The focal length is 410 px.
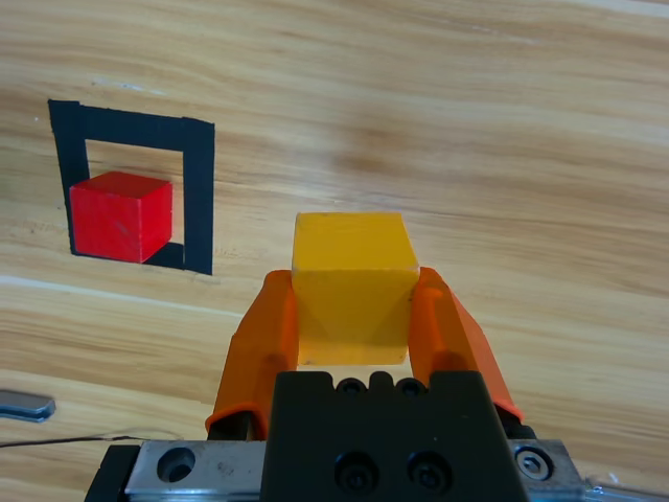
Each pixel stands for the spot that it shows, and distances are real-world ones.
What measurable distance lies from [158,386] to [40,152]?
192 mm

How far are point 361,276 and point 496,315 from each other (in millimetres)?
186

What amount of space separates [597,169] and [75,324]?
1.228ft

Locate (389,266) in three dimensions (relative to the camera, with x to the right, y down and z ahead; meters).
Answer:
(0.017, 0.002, 0.129)

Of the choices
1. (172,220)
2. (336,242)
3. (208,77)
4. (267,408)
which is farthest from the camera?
(172,220)

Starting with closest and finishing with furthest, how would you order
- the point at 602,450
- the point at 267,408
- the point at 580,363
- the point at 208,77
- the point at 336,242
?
the point at 267,408, the point at 336,242, the point at 208,77, the point at 580,363, the point at 602,450

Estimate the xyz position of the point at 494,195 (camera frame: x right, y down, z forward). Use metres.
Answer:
(0.097, -0.039, 0.246)

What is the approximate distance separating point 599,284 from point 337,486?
268 millimetres

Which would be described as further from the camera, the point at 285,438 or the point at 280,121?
the point at 280,121

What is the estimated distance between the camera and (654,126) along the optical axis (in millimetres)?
223

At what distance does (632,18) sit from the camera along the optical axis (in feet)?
0.667

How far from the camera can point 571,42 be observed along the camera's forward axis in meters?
0.209

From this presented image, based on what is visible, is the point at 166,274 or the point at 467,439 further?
the point at 166,274

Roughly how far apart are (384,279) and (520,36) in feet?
0.549

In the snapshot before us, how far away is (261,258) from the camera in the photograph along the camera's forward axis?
27.6cm

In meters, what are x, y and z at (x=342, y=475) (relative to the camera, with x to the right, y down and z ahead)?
(0.001, 0.036, 0.067)

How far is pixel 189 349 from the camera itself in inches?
12.35

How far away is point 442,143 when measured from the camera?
236 mm

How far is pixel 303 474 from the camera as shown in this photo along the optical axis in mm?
64

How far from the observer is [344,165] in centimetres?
24.6

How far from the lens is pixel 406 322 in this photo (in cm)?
13.9

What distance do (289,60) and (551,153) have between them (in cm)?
15.7

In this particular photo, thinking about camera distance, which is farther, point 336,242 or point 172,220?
point 172,220
